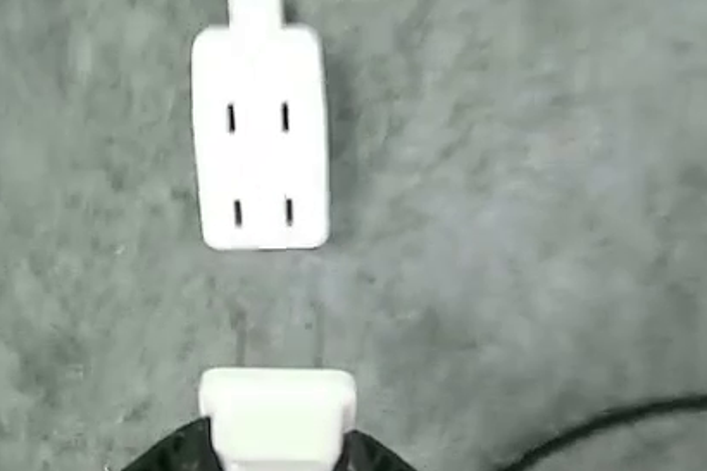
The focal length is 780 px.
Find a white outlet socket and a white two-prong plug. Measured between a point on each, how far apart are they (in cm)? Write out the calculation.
White outlet socket: at (259, 142), depth ≈ 17.2 cm
White two-prong plug: at (276, 423), depth ≈ 12.3 cm
Difference across the image ≈ 5.7 cm
Depth difference = 17.2 − 12.3 = 4.9 cm
Total distance = √(difference across the image² + depth difference²) = √(5.7² + 4.9²) = 7.5 cm
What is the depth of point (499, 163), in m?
0.196
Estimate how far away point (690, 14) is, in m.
0.183
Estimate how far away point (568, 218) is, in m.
0.202
